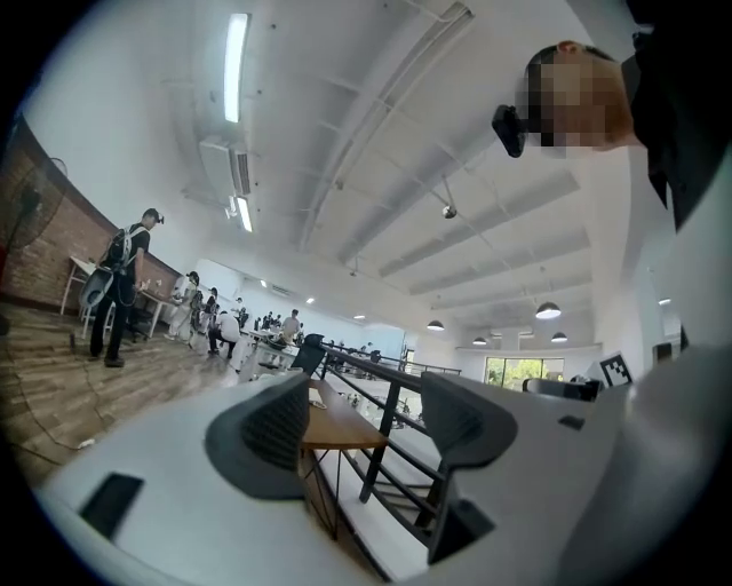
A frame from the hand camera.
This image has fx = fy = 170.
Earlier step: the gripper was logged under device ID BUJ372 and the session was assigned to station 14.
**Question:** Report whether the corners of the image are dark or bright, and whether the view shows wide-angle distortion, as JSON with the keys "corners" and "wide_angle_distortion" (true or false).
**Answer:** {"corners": "dark", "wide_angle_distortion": true}

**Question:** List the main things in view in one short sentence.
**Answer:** There are gripper jaws, several people, a wooden table, a black railing, ceiling lights and a fan by a brick wall.

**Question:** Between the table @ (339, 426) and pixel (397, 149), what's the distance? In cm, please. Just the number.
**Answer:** 299

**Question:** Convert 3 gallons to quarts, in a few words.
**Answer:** 12 quarts

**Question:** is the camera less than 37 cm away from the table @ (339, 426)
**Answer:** No.

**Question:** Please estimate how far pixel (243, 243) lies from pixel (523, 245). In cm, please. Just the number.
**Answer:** 718

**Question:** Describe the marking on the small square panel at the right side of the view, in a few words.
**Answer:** A black-and-white blocky pattern

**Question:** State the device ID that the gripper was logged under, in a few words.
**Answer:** BUJ372

